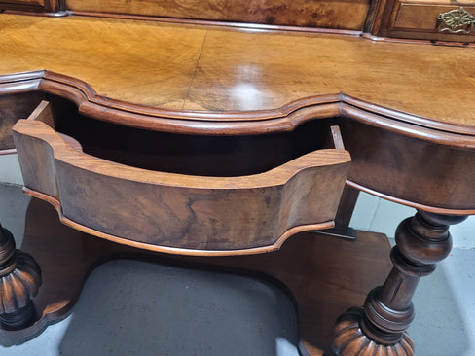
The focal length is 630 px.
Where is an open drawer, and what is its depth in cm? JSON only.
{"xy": [179, 184], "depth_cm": 90.2}
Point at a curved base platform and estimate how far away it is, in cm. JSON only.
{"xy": [288, 267], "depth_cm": 160.5}
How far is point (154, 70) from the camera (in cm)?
108.6
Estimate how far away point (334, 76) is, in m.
1.074
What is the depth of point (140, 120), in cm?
97.9
